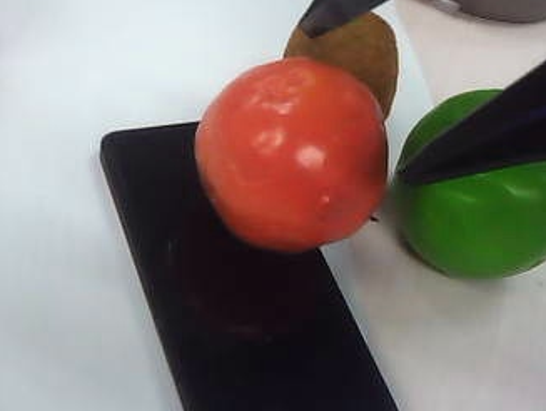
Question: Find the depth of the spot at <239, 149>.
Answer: Approximately 28.1 cm.

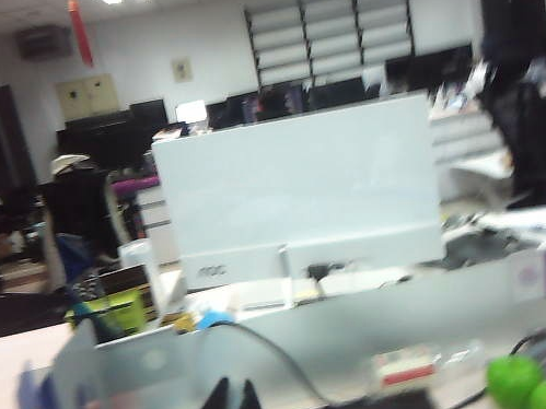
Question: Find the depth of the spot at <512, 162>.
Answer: Approximately 222.9 cm.

